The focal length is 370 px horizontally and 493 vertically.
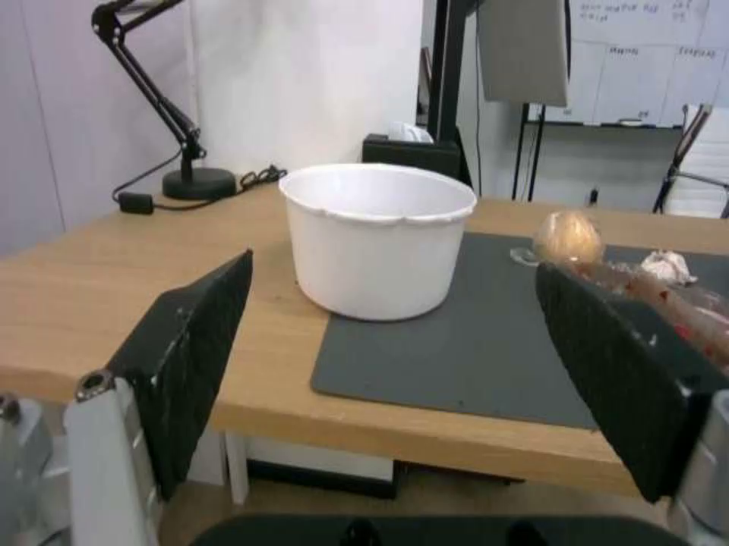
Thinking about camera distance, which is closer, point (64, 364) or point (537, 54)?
point (64, 364)

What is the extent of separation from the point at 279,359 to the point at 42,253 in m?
0.412

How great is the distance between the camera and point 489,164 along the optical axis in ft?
9.626

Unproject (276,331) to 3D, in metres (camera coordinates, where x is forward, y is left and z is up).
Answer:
(0.390, 0.093, -0.043)

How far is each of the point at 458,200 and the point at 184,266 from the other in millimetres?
373

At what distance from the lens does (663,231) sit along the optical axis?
2.356ft

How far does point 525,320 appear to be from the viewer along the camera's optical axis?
0.419m

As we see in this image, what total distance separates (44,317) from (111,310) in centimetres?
6.5

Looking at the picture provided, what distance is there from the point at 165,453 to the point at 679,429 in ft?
0.352

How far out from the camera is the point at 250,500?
1188mm

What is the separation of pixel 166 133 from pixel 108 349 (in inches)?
25.93

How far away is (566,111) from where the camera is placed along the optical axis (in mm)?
2564

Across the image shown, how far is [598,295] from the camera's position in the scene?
99 mm

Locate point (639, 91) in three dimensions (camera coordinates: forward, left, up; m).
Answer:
(2.496, -1.886, 0.957)

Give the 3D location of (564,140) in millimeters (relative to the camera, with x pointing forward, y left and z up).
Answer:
(2823, -1544, 792)

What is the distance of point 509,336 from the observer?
39.3cm

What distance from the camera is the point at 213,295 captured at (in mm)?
103

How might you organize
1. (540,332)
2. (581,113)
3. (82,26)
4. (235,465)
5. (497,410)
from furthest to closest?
(581,113) → (235,465) → (82,26) → (540,332) → (497,410)

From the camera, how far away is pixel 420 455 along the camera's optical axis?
0.306m

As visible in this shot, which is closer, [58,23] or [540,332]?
[540,332]

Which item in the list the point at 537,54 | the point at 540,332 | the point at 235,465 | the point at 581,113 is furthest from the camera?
the point at 581,113

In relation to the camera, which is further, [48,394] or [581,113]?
[581,113]

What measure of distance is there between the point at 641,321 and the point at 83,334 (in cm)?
46.1
